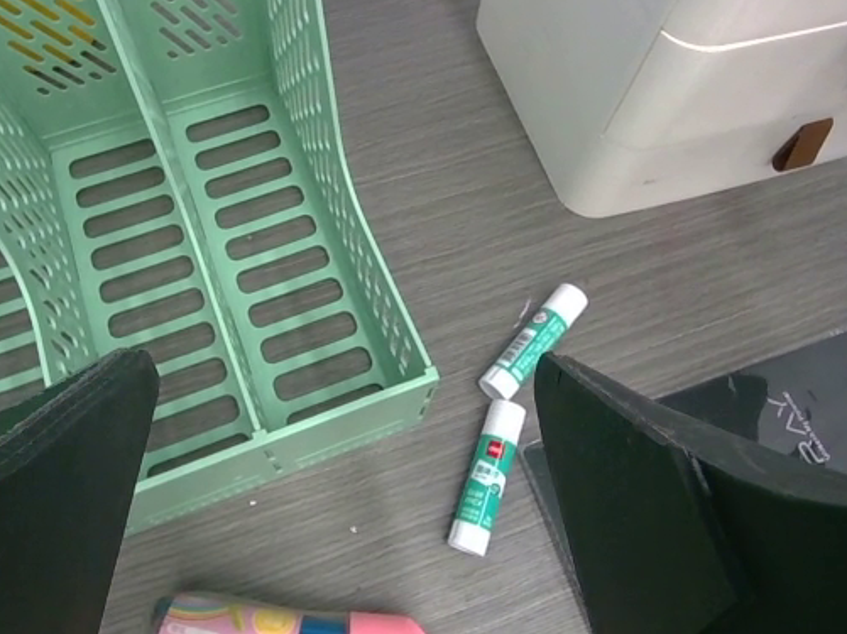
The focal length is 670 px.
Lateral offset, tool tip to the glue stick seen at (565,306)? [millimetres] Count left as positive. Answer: -124
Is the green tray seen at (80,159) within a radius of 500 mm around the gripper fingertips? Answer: Yep.
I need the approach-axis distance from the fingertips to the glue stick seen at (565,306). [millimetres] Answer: 153
